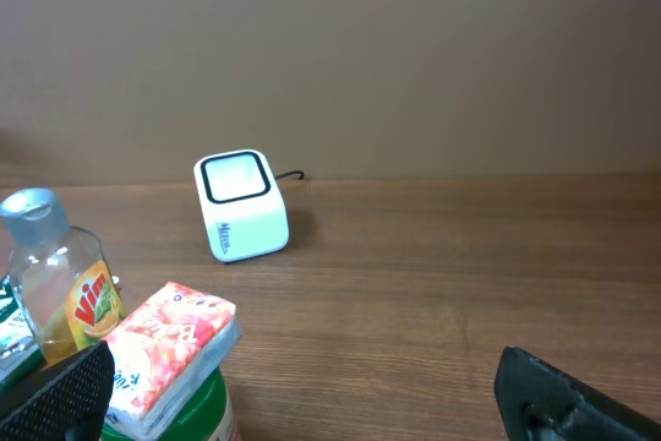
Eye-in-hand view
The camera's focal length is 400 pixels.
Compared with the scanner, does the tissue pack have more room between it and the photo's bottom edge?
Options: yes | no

no

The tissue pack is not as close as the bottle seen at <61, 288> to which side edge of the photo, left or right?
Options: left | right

left

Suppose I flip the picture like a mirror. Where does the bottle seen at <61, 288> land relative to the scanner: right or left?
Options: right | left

right

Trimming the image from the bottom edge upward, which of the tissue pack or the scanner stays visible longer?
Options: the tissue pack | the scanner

the scanner

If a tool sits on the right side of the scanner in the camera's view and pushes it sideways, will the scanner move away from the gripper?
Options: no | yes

yes

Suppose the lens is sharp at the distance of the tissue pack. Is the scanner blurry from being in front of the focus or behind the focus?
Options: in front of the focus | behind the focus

behind the focus

